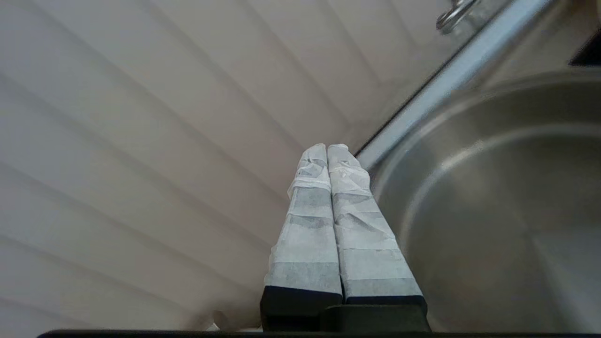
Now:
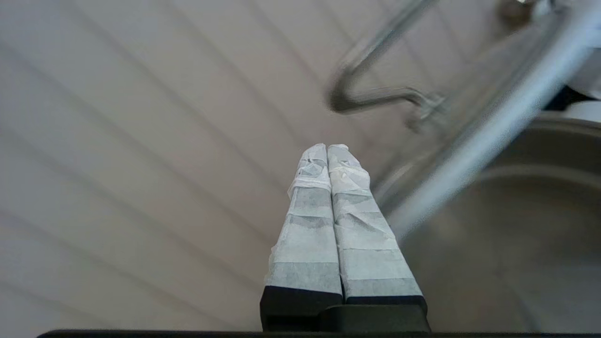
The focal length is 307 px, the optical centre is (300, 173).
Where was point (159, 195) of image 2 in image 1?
[167, 150]
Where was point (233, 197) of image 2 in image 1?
[245, 154]
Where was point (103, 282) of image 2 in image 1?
[111, 240]
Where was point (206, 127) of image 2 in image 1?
[218, 76]
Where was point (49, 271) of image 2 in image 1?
[54, 227]
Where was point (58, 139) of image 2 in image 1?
[55, 83]
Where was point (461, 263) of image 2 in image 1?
[485, 226]
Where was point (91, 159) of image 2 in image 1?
[93, 107]
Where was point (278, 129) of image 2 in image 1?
[295, 80]
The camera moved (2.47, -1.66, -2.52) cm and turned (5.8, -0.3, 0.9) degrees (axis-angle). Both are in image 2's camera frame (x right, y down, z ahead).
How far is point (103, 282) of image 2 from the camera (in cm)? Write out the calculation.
Same point in image 1: (111, 240)
Lens distortion: small
With the camera's turn undone = (111, 240) rotated by (-5.8, 0.3, -0.9) degrees = (109, 276)
Disparity in x = 109 - 103 = 6 px, too small to triangulate
Depth ~ 40.0 cm
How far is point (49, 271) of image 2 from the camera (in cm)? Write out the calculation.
Same point in image 1: (54, 227)
Lens distortion: small
With the camera's turn undone = (54, 227) rotated by (-5.8, 0.3, -0.9) degrees = (52, 263)
Disparity in y = 263 - 271 = -8 px, too small to triangulate
Depth ~ 37.0 cm
